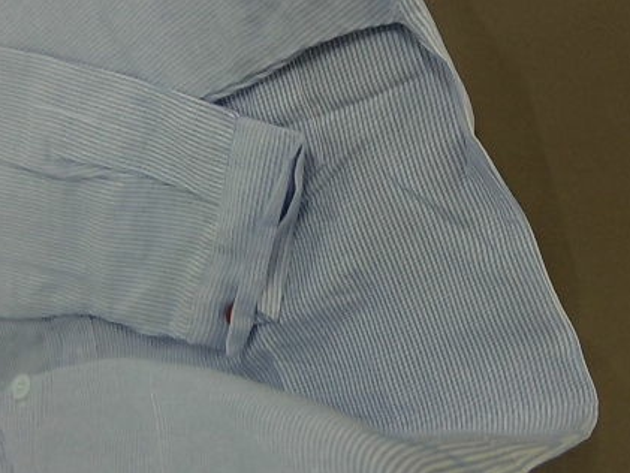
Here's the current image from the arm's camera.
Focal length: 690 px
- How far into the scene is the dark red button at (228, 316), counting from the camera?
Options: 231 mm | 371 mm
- 371 mm
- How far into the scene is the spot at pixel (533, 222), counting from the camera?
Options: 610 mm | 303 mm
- 303 mm
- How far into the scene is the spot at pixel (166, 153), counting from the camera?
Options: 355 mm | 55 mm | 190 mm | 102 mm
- 355 mm
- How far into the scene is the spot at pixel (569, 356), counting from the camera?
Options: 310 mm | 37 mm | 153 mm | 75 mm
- 310 mm
